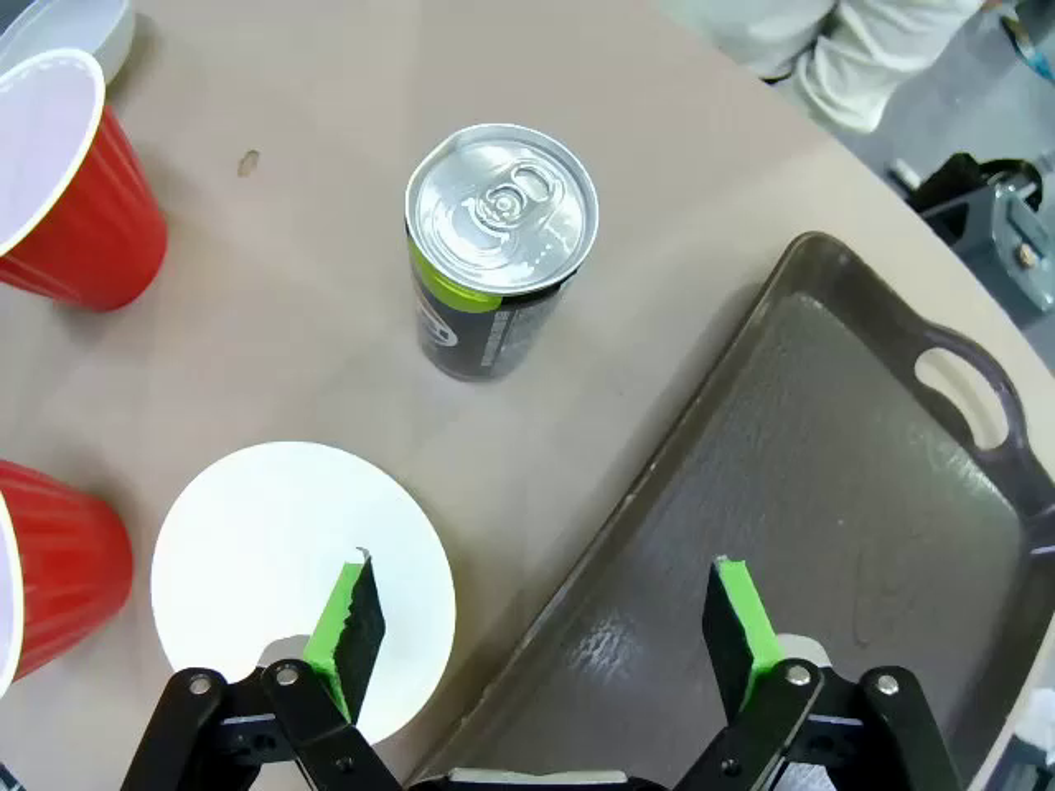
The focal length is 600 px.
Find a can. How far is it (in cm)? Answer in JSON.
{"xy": [500, 198], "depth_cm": 15.0}
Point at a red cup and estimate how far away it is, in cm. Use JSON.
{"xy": [83, 223], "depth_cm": 16.5}
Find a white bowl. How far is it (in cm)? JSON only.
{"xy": [93, 25], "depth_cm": 23.9}
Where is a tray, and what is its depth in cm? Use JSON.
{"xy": [892, 539], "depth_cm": 27.0}
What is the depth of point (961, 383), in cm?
29.2
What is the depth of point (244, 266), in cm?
25.3
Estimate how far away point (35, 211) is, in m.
0.14
